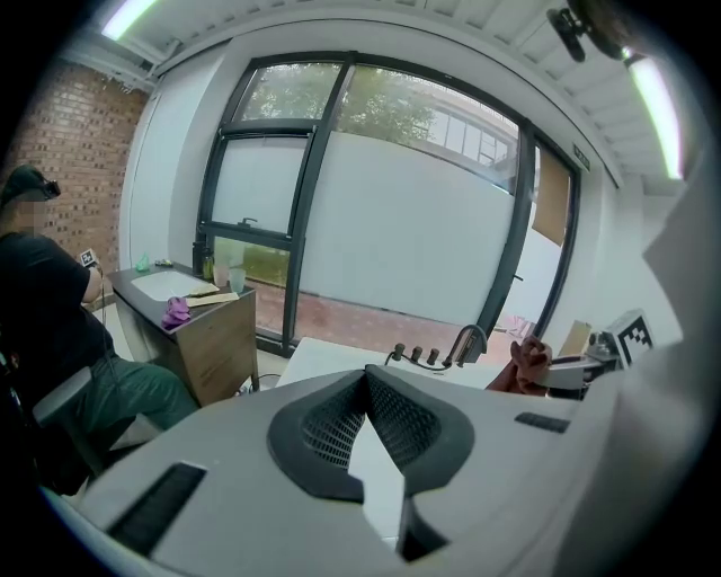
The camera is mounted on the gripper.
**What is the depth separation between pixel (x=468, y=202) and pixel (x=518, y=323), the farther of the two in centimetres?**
38.5 centimeters

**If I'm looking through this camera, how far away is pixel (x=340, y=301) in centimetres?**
127.3 centimeters

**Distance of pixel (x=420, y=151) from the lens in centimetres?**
96.7 centimeters

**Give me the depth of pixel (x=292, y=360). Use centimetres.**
65.3 centimeters

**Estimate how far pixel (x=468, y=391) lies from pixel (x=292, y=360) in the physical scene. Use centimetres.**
72.7 centimeters

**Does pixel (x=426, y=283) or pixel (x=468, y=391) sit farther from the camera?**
pixel (x=426, y=283)

